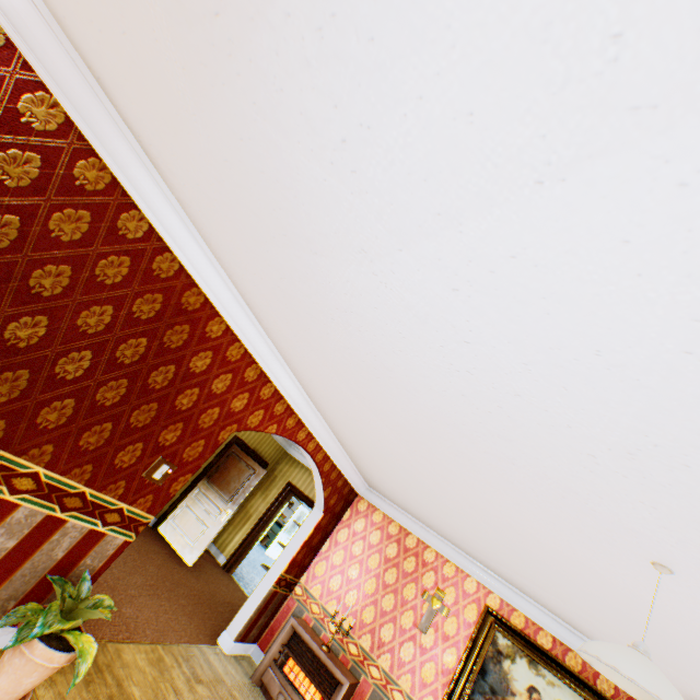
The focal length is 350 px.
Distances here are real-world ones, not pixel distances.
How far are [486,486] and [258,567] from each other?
10.7m

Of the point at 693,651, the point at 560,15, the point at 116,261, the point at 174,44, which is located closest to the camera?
the point at 560,15

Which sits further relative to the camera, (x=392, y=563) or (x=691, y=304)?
(x=392, y=563)

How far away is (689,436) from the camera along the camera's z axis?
1.27m

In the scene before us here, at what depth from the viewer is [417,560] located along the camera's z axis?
229 inches

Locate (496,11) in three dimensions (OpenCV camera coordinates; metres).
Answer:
(0.32, -0.74, 0.76)

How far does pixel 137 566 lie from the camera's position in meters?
5.43

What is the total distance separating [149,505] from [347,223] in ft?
10.9

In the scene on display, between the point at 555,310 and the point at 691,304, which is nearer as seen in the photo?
the point at 691,304

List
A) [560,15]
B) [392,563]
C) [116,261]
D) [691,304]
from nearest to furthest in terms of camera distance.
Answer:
[560,15] < [691,304] < [116,261] < [392,563]

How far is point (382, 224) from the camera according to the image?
4.74ft

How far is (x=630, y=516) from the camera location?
6.18 feet

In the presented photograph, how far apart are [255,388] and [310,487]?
240 inches

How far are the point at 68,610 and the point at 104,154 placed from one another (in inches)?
129

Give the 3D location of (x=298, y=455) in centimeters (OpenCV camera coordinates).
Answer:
(-144, 293, 971)

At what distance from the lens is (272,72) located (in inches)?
48.6

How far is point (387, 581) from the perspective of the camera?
575 cm

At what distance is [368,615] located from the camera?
18.2 ft

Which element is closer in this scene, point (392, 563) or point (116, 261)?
point (116, 261)

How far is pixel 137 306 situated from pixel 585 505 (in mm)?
3357

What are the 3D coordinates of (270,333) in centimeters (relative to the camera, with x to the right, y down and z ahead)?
(-79, -17, 347)

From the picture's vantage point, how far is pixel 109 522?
3.10m

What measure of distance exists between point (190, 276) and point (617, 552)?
3704 millimetres
